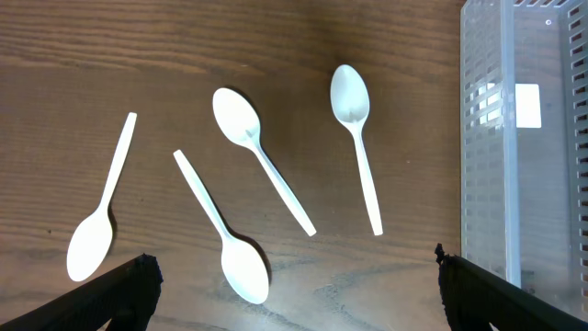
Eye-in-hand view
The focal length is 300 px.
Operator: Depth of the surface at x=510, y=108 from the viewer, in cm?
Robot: 22 cm
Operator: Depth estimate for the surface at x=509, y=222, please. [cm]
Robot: 21 cm
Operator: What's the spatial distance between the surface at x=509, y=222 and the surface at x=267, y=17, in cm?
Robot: 29 cm
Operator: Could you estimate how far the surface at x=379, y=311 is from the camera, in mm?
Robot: 285 mm
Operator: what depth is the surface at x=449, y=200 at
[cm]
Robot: 29 cm
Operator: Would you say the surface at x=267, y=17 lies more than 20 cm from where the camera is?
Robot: Yes
